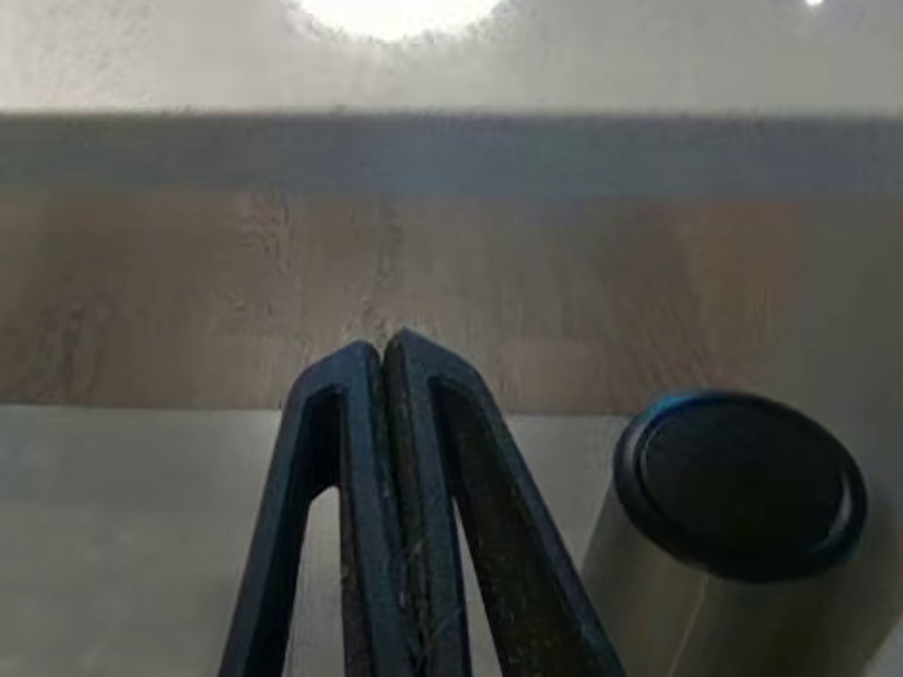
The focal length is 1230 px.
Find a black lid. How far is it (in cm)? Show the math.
Pixel: (732, 474)
Endpoints: (614, 486), (864, 486)
Size in pixels = 864 − 614 = 250 px
Real size ≈ 20.1 cm
Distance from the camera = focal length × real size / size in pixels = 1230 × 20.1 / 250 = 98.9 cm
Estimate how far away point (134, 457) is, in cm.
141.0
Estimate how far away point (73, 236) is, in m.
1.673
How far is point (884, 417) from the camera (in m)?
0.994
